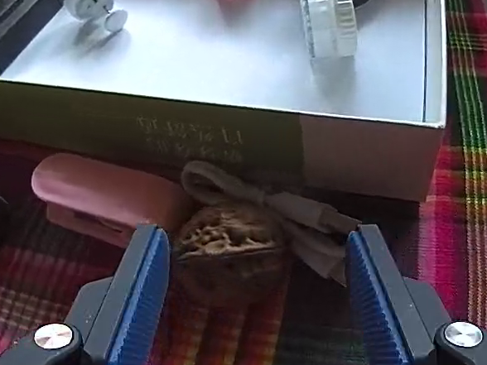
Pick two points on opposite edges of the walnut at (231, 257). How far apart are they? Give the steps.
Real span ~ 2.7 cm
Edges: (231, 204), (231, 306)
Apparent span = 306 - 204 = 102 px
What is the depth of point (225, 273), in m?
0.122
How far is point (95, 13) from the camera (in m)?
0.224
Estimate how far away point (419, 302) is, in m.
0.088
